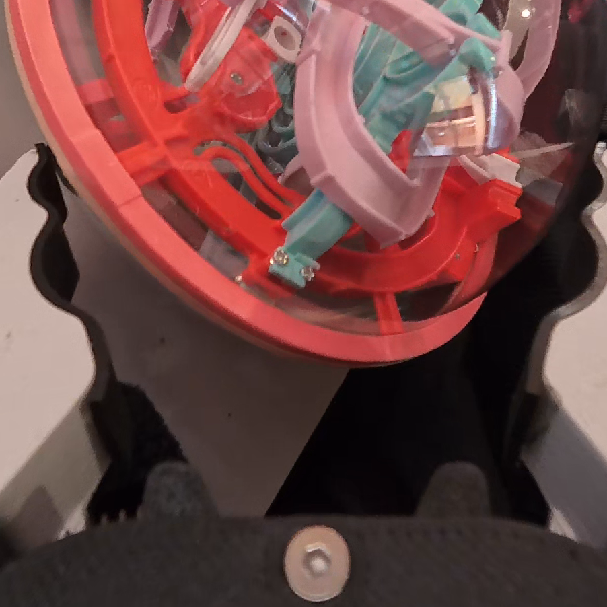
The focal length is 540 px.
Which is the far one, pixel x=358, y=110 or pixel x=359, y=384?
Answer: pixel x=359, y=384
Quick one: depth of pixel x=190, y=199, in cm? Number only.
Answer: 10.1
Quick one: pixel x=470, y=391 or pixel x=239, y=376, which is farther out from the camera?
Answer: pixel x=470, y=391
Estimate how far from the lens pixel x=108, y=289 is. In cm, please. Number only.
Answer: 17.7
